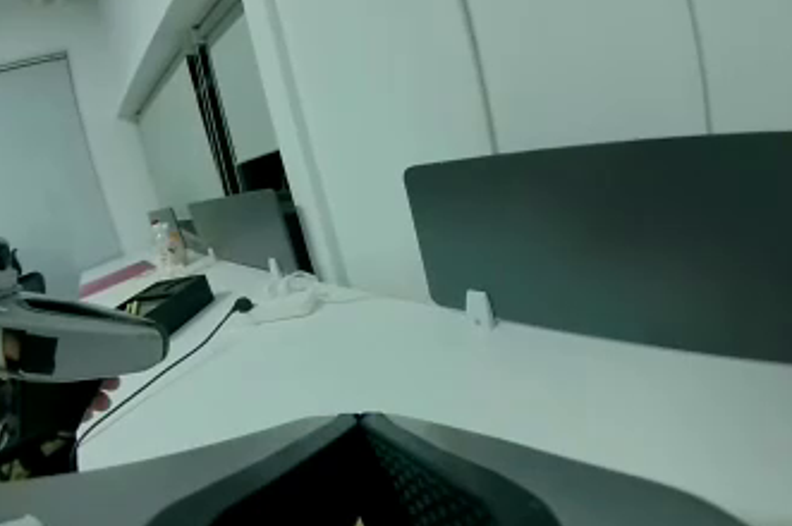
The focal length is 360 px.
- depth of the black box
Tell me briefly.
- Approximately 838 millimeters.
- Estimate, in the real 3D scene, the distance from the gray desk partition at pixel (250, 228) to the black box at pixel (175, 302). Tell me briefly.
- Approximately 314 millimeters.
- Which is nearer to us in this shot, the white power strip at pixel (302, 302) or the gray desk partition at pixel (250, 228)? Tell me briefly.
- the white power strip
